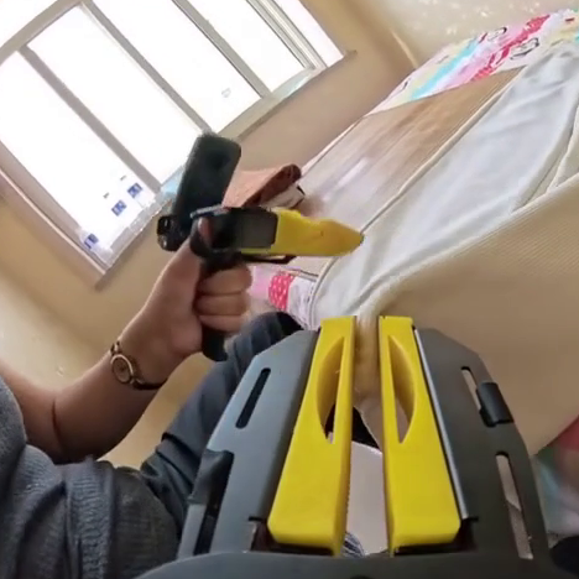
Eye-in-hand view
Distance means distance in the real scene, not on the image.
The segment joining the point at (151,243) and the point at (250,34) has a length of 132 cm.
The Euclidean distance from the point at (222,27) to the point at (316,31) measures 54 cm.
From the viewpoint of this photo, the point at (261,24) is 178 cm away.
